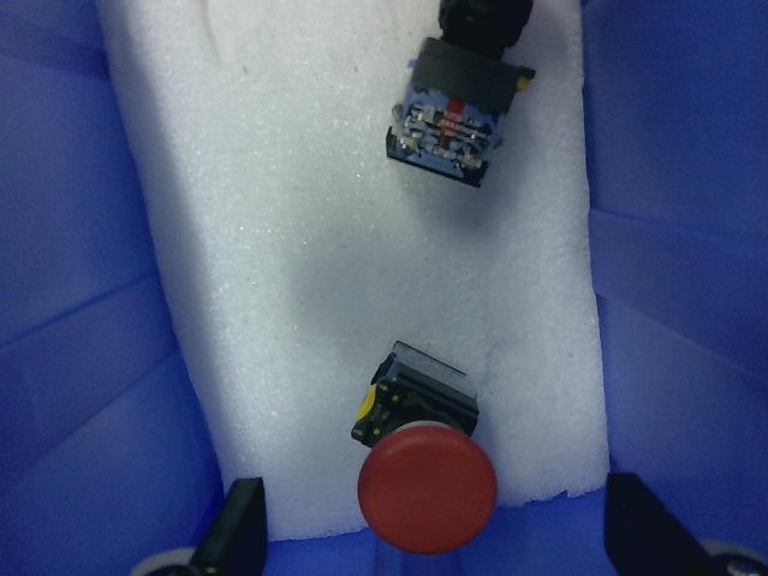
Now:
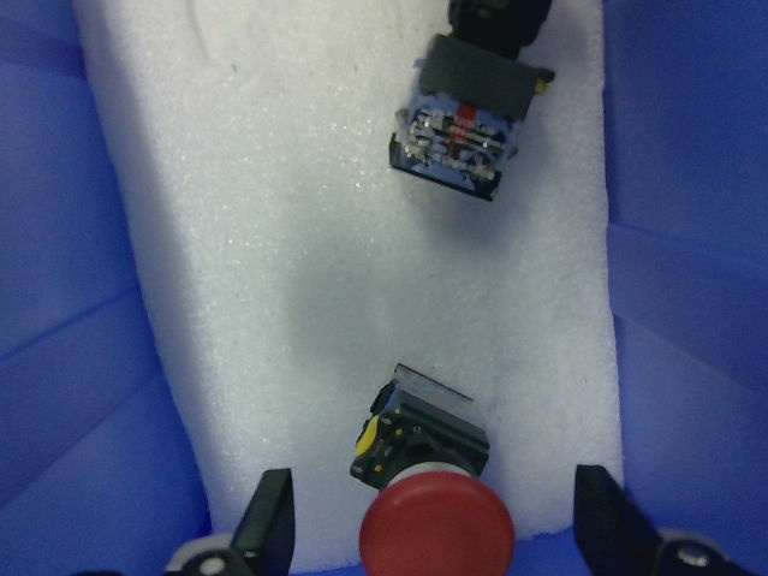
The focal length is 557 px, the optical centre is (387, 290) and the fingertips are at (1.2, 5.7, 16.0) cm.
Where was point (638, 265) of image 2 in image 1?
[617, 246]
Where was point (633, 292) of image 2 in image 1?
[615, 273]
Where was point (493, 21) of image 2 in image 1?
[478, 25]
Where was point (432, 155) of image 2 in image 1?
[424, 146]
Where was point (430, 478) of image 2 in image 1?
[419, 432]
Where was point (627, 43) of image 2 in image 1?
[604, 44]
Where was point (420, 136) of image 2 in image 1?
[413, 129]
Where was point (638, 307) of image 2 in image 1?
[620, 286]
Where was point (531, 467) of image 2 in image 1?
[522, 438]
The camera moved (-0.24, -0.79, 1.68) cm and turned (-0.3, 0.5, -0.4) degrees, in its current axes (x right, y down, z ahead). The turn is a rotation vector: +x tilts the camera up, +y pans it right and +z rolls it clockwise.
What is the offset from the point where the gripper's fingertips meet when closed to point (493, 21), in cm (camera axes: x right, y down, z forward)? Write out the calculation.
In image 1: (478, 25)
Lens distortion: small
Without the rotation = (478, 25) rotated by (0.3, -0.5, 0.4) degrees = (475, 22)
Disparity in x = 475 - 493 = -18 px
Pixels from centre = 475 - 387 = 88 px
Depth = (focal length * move right - pixels from centre * move ahead) / disparity = (557 * (-0.24) - 88 * 1.68) / (-18) = (-133.68 - 147.84) / (-18) = -281.52 / (-18) = 15.6 cm
Right of the camera = (x - centre x) * depth / focal length = (493 - 387) * 15.6 / 557 = 3.0 cm
Down from the camera = (y - centre y) * depth / focal length = (21 - 290) * 15.6 / 557 = -7.5 cm
Offset = (right, down, depth) - fingertips = (3.0, -7.5, 15.6) - (1.2, 5.7, 16.0) = (1.8, -13.2, -0.4) cm
Between the fingers? no
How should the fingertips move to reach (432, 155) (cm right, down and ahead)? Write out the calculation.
In image 1: (424, 146)
Lens distortion: small
Without the rotation = (424, 146) rotated by (0.3, -0.5, 0.4) degrees = (420, 143)
Disparity in x = 420 - 432 = -12 px
Pixels from centre = 420 - 387 = 33 px
Depth = (focal length * move right - pixels from centre * move ahead) / disparity = (557 * (-0.24) - 33 * 1.68) / (-12) = (-133.68 - 55.44) / (-12) = -189.12 / (-12) = 15.8 cm
Right of the camera = (x - centre x) * depth / focal length = (432 - 387) * 15.8 / 557 = 1.3 cm
Down from the camera = (y - centre y) * depth / focal length = (155 - 290) * 15.8 / 557 = -3.8 cm
Offset = (right, down, depth) - fingertips = (1.3, -3.8, 15.8) - (1.2, 5.7, 16.0) = (0.1, -9.5, -0.2) cm
Between the fingers? no
